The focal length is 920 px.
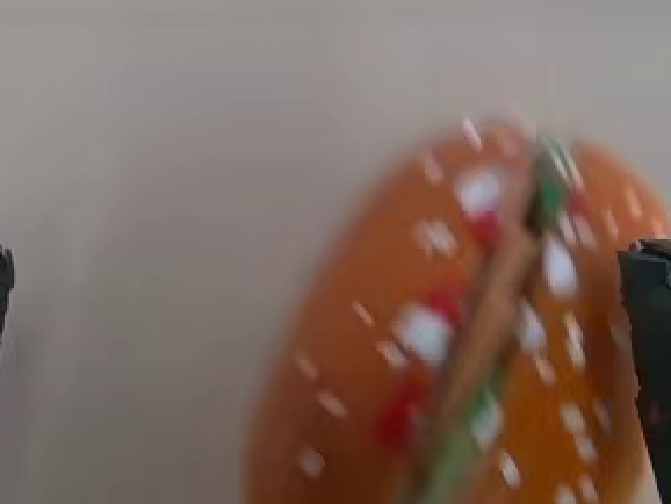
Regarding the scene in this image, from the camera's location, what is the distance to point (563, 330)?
10.4 centimetres

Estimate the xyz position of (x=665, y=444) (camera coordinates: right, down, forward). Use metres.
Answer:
(0.030, 0.018, 0.090)

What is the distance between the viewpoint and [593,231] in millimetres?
116

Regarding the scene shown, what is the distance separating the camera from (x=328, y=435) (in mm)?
102

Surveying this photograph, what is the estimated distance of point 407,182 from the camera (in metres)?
0.12

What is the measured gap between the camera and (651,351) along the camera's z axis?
9.5cm

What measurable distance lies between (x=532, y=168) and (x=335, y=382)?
0.04m

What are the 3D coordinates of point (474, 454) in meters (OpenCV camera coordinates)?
(0.014, 0.020, 0.096)

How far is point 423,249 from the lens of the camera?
0.363ft

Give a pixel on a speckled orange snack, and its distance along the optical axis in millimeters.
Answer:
(460,396), 97 millimeters

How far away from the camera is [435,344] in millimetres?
101

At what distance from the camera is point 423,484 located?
9.5 centimetres
